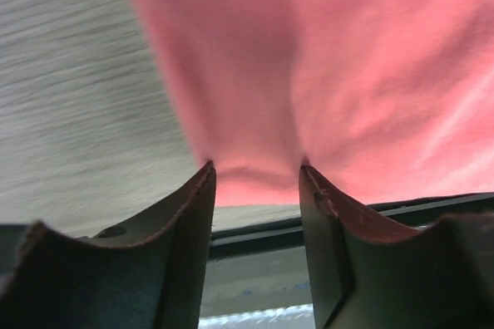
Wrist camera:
[INFO] finger-to-pink cloth at (367, 54) gap: 68 millimetres
